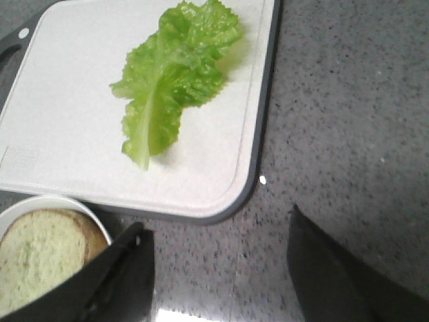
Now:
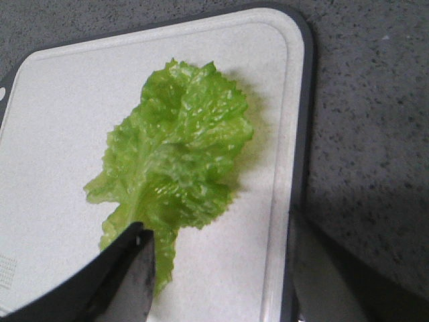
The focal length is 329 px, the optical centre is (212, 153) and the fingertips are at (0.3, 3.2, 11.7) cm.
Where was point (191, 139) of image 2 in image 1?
[198, 44]
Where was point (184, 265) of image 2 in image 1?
[187, 129]
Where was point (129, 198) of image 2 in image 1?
[147, 88]
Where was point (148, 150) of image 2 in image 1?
[163, 57]
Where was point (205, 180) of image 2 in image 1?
[209, 62]
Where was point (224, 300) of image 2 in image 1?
[215, 144]
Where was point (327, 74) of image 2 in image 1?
[288, 14]
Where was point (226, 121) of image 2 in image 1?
[223, 31]
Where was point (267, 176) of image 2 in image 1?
[247, 71]
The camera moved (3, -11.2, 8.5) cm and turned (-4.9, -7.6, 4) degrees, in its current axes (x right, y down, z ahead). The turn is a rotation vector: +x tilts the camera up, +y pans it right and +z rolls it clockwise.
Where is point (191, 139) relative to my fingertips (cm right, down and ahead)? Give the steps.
Same point in image 1: (198, 44)
Lens distortion: small
Corrected for the turn = (198, 44) rotated by (4.9, 7.6, -4) degrees = (233, 11)
Shift in y = 11 - 139 = -128 px
Pixels from centre = 11 - 153 = -142 px
Depth = (focal length · move down - pixels from centre · move ahead) / shift = (329 · (-11.2) - (-142) · 8.5) / (-128) = (-3684.8 - (-1207)) / (-128) = -2477.8 / (-128) = 19.4 cm
Right of the camera = (x - centre x) · depth / focal length = (191 - 212) · 19.4 / 329 = -1.2 cm
Down from the camera = (y - centre y) · depth / focal length = (139 - 153) · 19.4 / 329 = -0.8 cm
From the fingertips = (right, down, depth) - fingertips = (-1.2, -0.8, 19.4) - (0.3, 3.2, 11.7) = (-1.5, -4.0, 7.7) cm
Between the fingers? no
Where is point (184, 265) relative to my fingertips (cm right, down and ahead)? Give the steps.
Same point in image 1: (187, 129)
Lens distortion: small
Corrected for the turn = (187, 129) rotated by (4.9, 7.6, -4) degrees = (228, 101)
Shift in y = 101 - 265 = -164 px
Pixels from centre = 101 - 153 = -52 px
Depth = (focal length · move down - pixels from centre · move ahead) / shift = (329 · (-11.2) - (-52) · 8.5) / (-164) = (-3684.8 - (-442)) / (-164) = -3242.8 / (-164) = 19.8 cm
Right of the camera = (x - centre x) · depth / focal length = (184 - 212) · 19.8 / 329 = -1.7 cm
Down from the camera = (y - centre y) · depth / focal length = (265 - 153) · 19.8 / 329 = 6.7 cm
From the fingertips = (right, down, depth) - fingertips = (-1.7, 6.7, 19.8) - (0.3, 3.2, 11.7) = (-2.0, 3.5, 8.1) cm
Between the fingers? no
